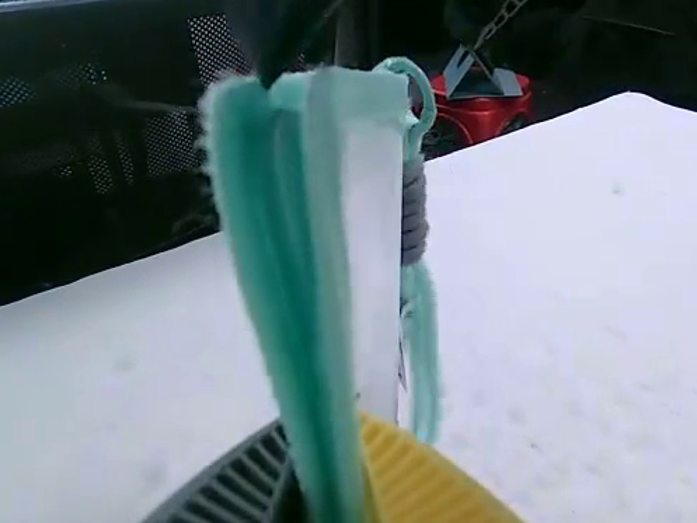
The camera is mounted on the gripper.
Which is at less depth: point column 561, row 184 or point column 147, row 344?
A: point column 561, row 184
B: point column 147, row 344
B
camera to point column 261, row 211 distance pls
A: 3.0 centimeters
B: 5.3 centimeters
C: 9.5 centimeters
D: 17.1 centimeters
C
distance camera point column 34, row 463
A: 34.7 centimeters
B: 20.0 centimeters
A
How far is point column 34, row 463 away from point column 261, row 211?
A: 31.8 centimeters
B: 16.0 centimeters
A
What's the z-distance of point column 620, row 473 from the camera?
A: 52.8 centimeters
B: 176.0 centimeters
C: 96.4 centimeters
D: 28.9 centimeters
D
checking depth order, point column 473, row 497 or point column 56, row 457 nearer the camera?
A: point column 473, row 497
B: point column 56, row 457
A
